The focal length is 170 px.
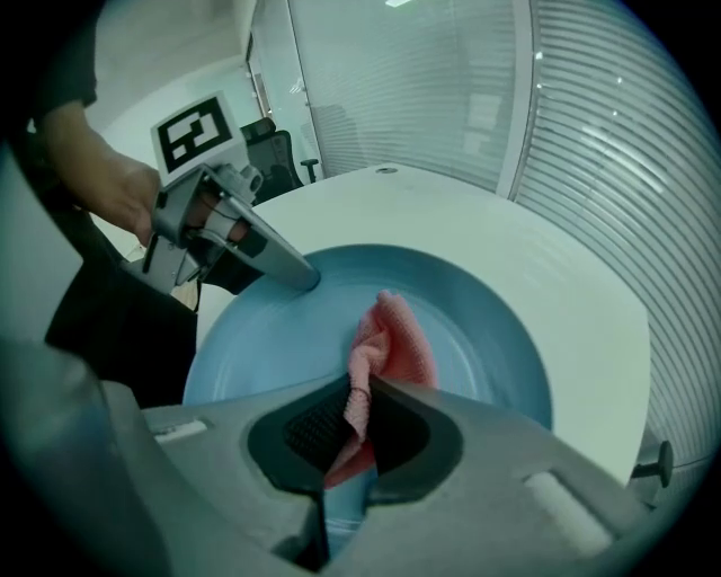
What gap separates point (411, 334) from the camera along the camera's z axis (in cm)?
10.9

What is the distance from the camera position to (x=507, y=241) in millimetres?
203

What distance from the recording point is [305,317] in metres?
0.152

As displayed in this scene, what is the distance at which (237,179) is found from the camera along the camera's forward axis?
0.332ft

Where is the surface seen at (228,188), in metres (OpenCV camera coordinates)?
(-0.093, -0.069, 0.090)

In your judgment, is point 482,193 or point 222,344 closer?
point 222,344

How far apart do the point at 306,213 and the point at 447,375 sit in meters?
0.346

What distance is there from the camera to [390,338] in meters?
0.117

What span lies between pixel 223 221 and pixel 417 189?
1.199 ft

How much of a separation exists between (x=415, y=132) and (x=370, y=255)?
53.1 centimetres

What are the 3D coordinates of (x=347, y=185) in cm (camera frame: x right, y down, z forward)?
(-3.8, -26.4, 39.9)

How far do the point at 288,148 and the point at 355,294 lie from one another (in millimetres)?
1481

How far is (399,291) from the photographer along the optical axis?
0.503ft

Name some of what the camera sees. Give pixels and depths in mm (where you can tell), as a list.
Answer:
- pink cloth [390, 351]: 115 mm
- slatted wall [631, 168]

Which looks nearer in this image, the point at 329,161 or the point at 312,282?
the point at 312,282

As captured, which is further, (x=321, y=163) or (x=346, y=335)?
(x=321, y=163)

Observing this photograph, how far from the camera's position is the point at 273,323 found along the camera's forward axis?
0.486 ft

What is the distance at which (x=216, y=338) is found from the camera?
0.118 metres
